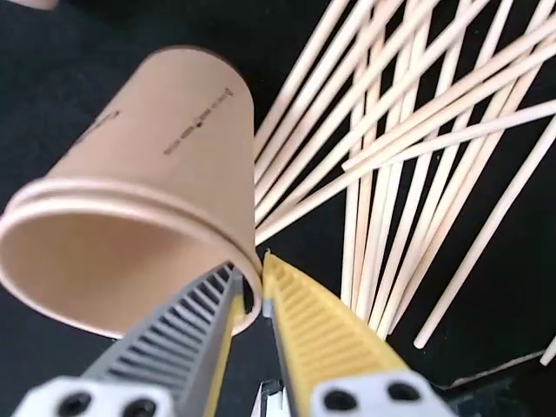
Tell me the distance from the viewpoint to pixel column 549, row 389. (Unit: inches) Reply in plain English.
In camera coordinates, pixel column 549, row 389 has a depth of 8.8 inches.
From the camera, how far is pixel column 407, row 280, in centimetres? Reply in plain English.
Pixel column 407, row 280 lies at roughly 20.8 centimetres from the camera.
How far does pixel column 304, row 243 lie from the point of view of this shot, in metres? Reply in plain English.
From the lens, pixel column 304, row 243 is about 0.209 metres away.
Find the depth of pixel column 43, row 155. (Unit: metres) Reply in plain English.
The depth of pixel column 43, row 155 is 0.203 metres.
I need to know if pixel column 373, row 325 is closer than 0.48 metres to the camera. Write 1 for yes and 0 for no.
1
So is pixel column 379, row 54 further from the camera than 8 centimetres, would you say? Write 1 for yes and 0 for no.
1
